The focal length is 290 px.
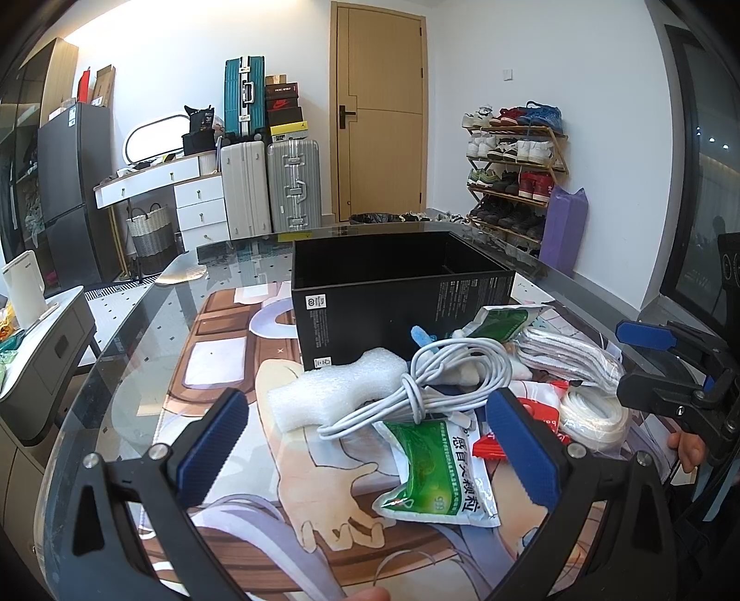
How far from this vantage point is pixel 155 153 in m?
1.466

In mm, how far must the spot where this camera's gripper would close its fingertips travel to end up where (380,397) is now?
47

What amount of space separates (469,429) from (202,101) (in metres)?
2.470

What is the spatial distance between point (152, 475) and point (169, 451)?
1.2 centimetres

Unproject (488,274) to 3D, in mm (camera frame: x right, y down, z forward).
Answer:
(91, -25, 201)

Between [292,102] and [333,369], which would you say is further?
[292,102]

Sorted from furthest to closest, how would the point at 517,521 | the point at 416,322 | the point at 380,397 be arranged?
1. the point at 416,322
2. the point at 380,397
3. the point at 517,521

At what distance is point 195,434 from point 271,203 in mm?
1944

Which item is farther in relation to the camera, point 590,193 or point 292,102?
point 292,102

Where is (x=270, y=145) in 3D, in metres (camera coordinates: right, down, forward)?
(-0.640, -1.054, 1.559)

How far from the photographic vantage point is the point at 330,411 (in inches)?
6.24

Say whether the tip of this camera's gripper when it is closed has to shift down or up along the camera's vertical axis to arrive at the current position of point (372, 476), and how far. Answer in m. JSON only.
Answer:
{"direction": "down", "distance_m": 0.061}

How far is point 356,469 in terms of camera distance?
0.146 metres

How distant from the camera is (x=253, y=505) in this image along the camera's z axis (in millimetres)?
119

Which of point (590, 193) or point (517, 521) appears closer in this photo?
point (517, 521)

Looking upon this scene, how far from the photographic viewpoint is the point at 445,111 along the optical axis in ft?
6.645

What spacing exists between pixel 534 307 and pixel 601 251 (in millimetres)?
1558

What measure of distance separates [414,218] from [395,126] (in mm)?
968

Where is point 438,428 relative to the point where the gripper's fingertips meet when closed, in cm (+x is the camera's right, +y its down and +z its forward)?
(4.2, 3.8, 2.6)

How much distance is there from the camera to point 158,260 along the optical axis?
1.579 m

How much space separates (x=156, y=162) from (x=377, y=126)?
5.990 ft

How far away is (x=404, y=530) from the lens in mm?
111

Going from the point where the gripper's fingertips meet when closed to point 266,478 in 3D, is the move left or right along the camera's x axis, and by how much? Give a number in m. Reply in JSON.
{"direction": "left", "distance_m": 0.059}

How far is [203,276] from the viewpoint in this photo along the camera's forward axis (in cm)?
40.0

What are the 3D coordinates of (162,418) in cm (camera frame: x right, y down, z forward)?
(-15.6, 8.4, 16.2)

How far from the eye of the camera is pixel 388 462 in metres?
0.150

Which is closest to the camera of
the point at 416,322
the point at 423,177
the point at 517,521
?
the point at 517,521
